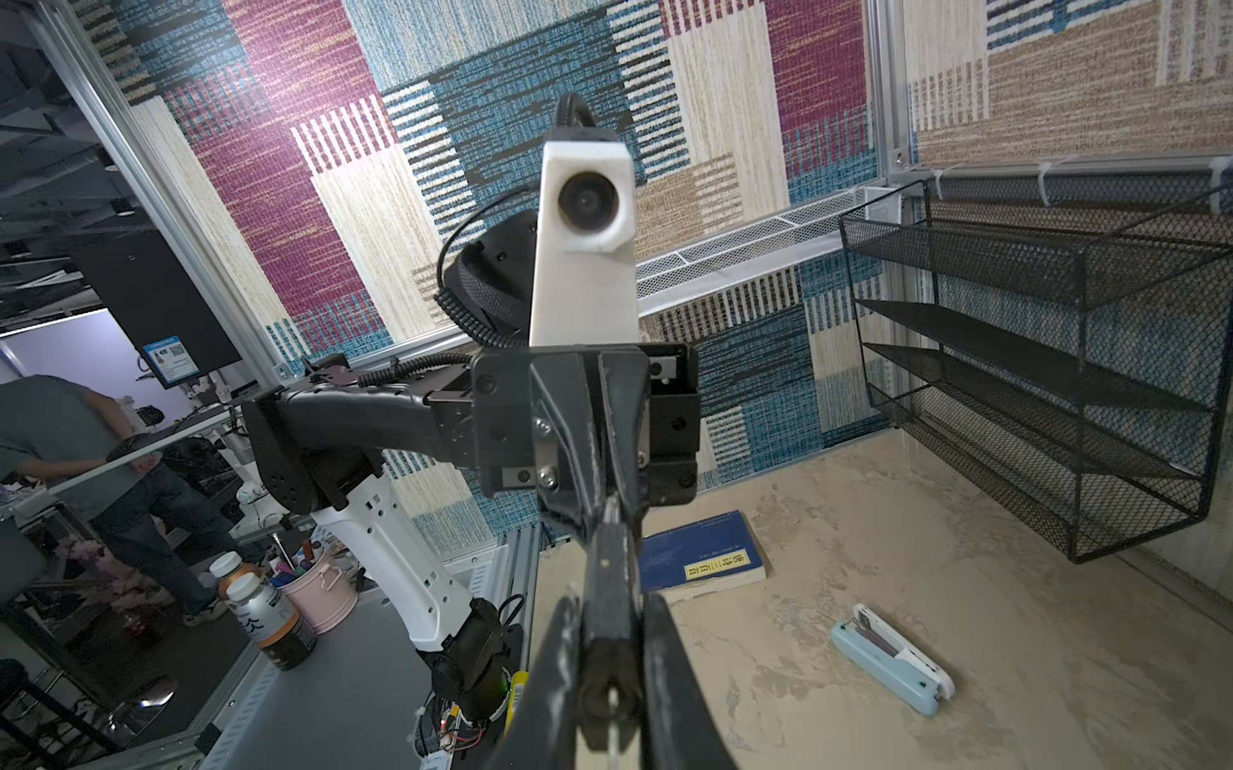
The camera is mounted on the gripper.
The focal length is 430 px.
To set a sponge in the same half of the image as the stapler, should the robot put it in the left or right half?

Right

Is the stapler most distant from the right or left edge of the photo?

Left

